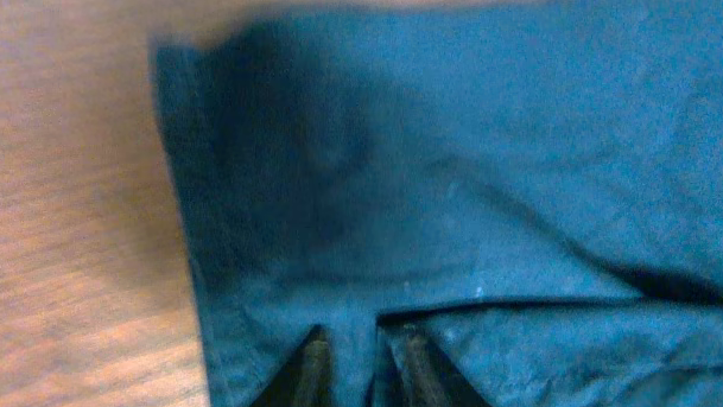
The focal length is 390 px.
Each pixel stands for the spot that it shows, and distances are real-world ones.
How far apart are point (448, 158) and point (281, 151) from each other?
0.214ft

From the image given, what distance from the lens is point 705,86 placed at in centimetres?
17.4

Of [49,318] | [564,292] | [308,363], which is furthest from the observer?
[564,292]

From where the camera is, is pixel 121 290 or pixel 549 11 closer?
pixel 121 290

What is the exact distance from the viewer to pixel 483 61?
6.25 inches

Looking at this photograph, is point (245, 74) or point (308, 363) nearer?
point (308, 363)

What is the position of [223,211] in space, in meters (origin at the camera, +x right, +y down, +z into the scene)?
(-0.050, 0.003, 0.140)

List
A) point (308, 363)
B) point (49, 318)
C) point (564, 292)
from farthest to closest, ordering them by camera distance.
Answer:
1. point (564, 292)
2. point (49, 318)
3. point (308, 363)

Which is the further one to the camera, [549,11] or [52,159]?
[549,11]

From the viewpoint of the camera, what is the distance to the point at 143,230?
5.32 inches

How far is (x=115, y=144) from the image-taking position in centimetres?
13.5

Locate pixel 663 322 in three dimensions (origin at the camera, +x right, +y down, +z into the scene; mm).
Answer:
(133, 52, 165)

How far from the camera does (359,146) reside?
5.87 inches

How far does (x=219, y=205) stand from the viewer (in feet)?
0.46

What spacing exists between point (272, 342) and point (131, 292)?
0.170 ft

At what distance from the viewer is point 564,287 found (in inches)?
6.34

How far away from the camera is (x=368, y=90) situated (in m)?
0.15

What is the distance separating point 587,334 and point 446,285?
66mm

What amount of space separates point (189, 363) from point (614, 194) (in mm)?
186

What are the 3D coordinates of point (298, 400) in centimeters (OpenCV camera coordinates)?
(-1.0, 3.1, 6.0)

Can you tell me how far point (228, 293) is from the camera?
0.456 ft

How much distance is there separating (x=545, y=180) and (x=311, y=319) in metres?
0.11
